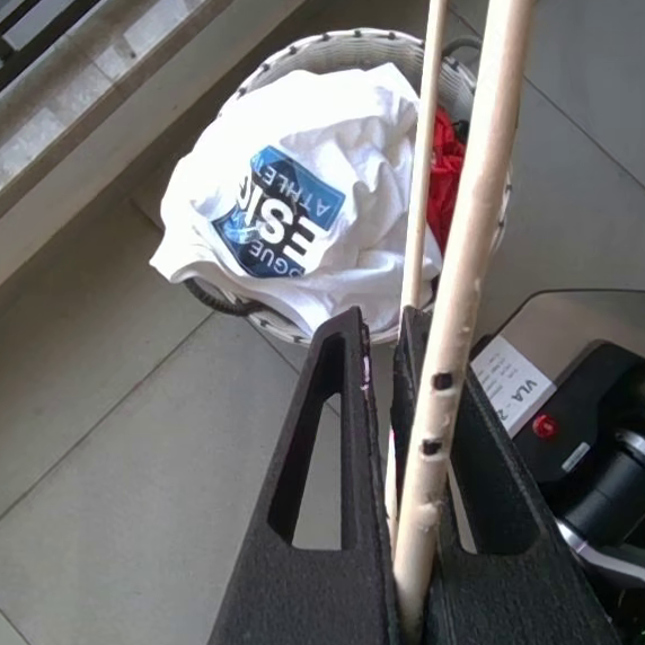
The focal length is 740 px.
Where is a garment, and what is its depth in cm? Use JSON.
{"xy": [286, 197], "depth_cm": 76.0}
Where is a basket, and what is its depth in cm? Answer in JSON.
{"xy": [362, 47], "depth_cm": 86.0}
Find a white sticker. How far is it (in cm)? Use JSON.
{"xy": [518, 386], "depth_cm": 89.8}
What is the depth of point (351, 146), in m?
0.759
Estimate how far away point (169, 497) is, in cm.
115.7
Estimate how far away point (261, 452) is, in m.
1.160
